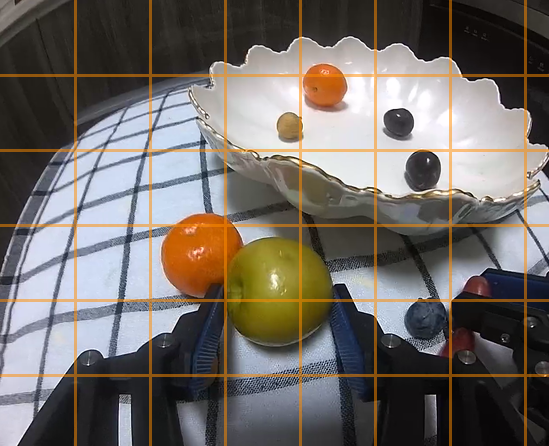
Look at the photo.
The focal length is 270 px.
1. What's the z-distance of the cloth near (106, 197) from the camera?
The camera is 19.9cm from the cloth near (106, 197).
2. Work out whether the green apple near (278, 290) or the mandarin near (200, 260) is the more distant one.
The mandarin.
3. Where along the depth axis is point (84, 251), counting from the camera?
It's 16.2cm away.
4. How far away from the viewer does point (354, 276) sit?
14.1cm, roughly.
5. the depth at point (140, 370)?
Roughly 6.0cm.
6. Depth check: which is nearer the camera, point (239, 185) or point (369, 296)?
Point (369, 296), by the look of it.
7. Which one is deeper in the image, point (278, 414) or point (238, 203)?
Looks like point (238, 203).
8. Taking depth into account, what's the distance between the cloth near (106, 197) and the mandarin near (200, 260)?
Around 14.2cm, point to point.
